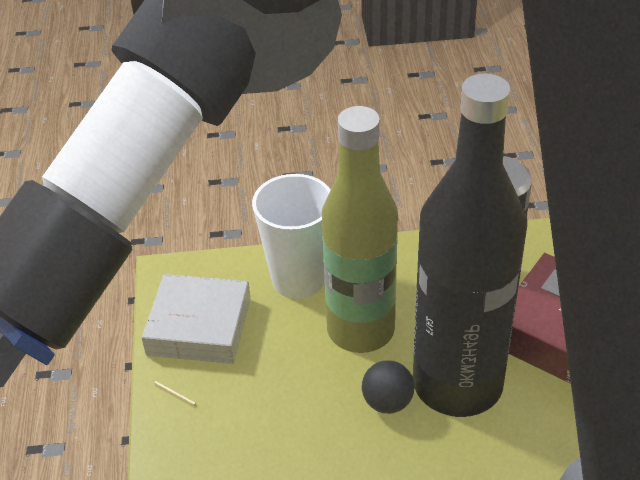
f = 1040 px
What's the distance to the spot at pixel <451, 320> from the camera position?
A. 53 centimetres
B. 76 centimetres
B. 76 centimetres
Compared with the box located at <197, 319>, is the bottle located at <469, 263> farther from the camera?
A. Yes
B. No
B. No
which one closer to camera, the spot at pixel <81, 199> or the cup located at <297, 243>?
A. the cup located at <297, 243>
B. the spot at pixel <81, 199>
B. the spot at pixel <81, 199>
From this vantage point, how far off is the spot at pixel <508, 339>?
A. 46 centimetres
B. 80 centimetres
B. 80 centimetres
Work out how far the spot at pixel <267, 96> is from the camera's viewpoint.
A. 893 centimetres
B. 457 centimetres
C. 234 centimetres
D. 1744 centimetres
C. 234 centimetres
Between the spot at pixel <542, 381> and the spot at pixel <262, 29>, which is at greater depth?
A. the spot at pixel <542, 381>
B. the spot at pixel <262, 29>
A. the spot at pixel <542, 381>
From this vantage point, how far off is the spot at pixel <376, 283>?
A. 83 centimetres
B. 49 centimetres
A. 83 centimetres
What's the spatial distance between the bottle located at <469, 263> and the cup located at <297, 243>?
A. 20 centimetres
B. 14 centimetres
A. 20 centimetres
